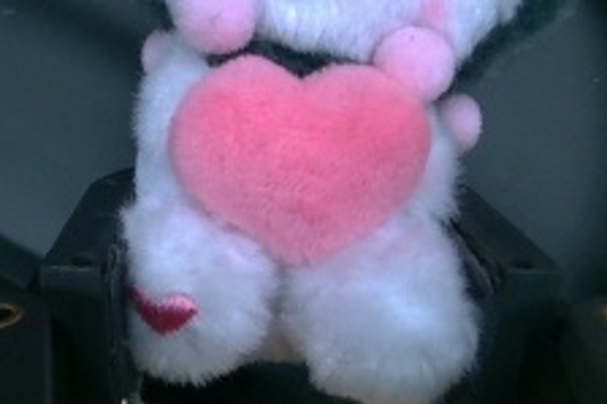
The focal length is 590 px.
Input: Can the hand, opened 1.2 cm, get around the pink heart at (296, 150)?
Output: no
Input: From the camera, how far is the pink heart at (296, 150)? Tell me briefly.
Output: Around 5.6 cm.
